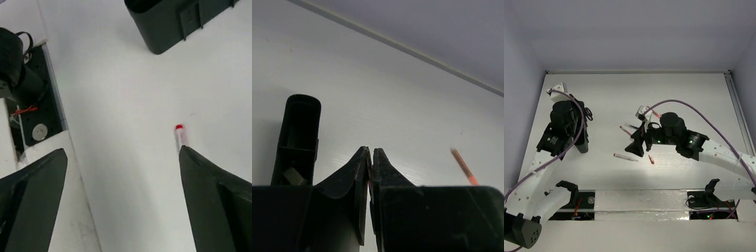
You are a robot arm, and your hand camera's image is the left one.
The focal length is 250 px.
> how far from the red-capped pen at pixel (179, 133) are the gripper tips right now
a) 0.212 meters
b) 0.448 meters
a)
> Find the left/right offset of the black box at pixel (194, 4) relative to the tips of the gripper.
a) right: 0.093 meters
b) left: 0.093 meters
a)
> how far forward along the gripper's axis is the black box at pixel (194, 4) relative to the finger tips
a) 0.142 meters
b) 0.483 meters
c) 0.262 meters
c)
